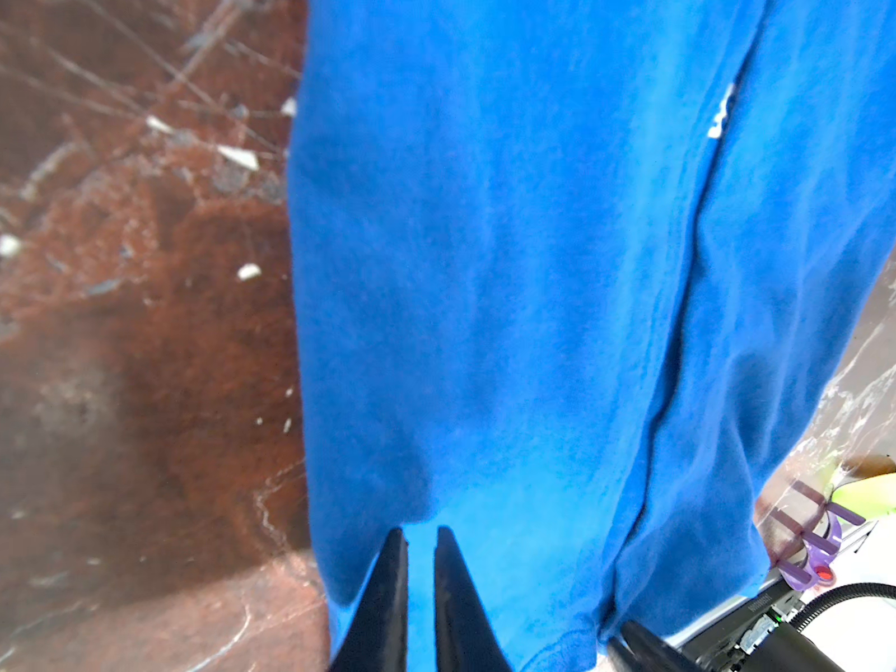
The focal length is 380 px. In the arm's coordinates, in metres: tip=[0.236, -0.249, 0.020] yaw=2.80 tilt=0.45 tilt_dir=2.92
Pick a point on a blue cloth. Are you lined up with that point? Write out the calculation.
Blue cloth: pixel (583, 283)
Where the gripper would land: (404, 529)
Offset right in the image: about 0.048 m
Offset up in the image: about 0.057 m
Image right, in the arm's axes = (cos(yaw), sin(yaw)) = (cos(2.80), sin(2.80)) = (-0.942, 0.335)
Image up, in the arm's axes = (-sin(yaw), cos(yaw)) = (-0.335, -0.942)
Move = offset right * image right + offset up * image up = 0.048 * (-0.942, 0.335) + 0.057 * (-0.335, -0.942) = (-0.064, -0.038) m
Target = tip + move = (0.236, -0.249) + (-0.064, -0.038) = (0.172, -0.287) m
Distance to move = sqrt((-0.064)^2 + (-0.038)^2) = 0.074 m
Lined up (within 0.02 m)? 0.074 >= 0.02, so no
